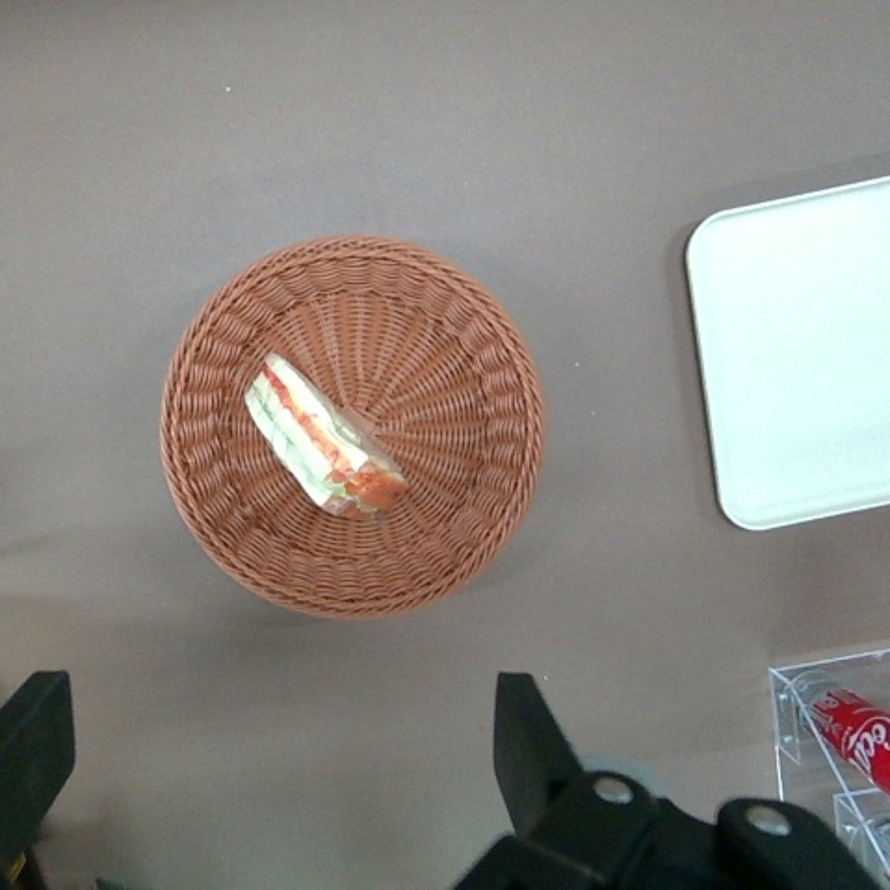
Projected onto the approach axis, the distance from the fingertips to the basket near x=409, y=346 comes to 43.8 cm.
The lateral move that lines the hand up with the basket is 6.8 cm to the right.
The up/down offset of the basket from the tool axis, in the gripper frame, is 6.8 cm up.
